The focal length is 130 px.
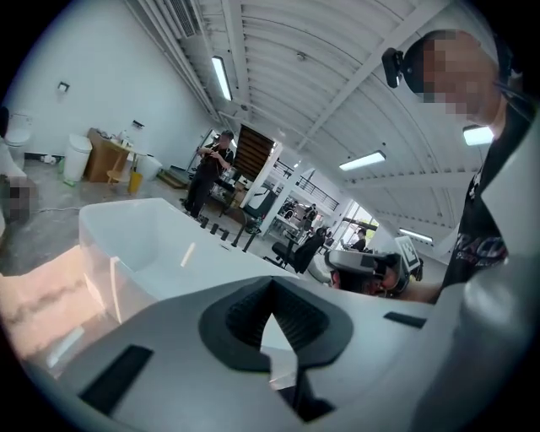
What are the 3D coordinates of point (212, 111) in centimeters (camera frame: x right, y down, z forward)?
(-182.3, -318.0, 305.4)

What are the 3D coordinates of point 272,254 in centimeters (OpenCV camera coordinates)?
(0.8, 88.2, 279.6)

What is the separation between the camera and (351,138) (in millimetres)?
1957

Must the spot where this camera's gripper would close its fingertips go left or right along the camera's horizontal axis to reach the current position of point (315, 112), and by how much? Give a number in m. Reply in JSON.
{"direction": "right", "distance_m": 0.795}

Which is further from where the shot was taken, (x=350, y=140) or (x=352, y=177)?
(x=352, y=177)

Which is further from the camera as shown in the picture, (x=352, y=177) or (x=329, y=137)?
(x=352, y=177)

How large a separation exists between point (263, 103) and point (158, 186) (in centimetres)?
304.5

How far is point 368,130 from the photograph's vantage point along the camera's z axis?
152.1 cm

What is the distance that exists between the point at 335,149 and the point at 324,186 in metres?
3.129

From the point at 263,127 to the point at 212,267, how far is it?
370.2 cm

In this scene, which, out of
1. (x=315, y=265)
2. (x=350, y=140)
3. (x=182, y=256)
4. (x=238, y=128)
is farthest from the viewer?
(x=238, y=128)

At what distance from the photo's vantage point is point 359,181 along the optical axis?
3027mm

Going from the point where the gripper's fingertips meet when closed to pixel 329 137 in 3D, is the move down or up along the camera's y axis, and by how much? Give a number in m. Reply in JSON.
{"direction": "up", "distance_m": 1.712}

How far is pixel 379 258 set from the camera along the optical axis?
164mm

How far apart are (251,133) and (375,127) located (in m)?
3.512

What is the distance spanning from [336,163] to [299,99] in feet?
6.373

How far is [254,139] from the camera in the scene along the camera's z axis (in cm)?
391.4

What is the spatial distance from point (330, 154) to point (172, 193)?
386.9 cm

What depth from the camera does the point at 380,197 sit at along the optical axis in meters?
3.006

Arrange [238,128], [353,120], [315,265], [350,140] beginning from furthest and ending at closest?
[238,128], [315,265], [350,140], [353,120]

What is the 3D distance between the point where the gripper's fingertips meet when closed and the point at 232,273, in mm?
992

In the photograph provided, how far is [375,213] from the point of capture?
375.9cm

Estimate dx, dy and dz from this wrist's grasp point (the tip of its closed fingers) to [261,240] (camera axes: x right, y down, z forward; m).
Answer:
(-0.265, 0.621, 3.193)

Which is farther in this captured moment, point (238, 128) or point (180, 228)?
point (238, 128)

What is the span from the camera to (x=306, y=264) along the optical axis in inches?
69.26

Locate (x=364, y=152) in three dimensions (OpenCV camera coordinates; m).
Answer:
(1.824, -1.250, 2.044)

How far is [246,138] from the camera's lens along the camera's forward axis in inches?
156.24
